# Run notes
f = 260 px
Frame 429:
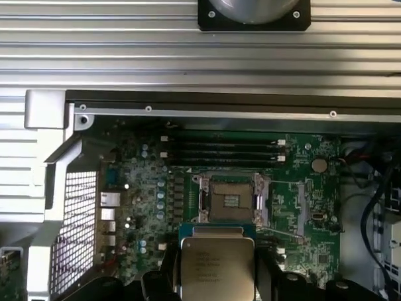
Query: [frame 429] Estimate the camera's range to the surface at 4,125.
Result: 37.0cm, roughly.
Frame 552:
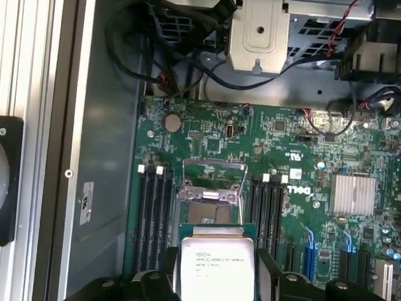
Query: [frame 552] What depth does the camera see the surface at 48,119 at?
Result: Approximately 32.9cm.
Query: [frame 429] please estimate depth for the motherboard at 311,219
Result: That's 33.9cm.
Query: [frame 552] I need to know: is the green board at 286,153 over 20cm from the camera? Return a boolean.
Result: True
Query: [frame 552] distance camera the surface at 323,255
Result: 29.2cm.
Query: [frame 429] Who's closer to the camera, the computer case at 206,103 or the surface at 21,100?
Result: The nearer one is the computer case at 206,103.
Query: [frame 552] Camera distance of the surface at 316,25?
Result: Close to 23.8cm.
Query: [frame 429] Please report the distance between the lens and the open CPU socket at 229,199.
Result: Somewhere near 34.0cm.
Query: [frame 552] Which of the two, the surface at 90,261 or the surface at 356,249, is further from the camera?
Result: The farther one is the surface at 356,249.
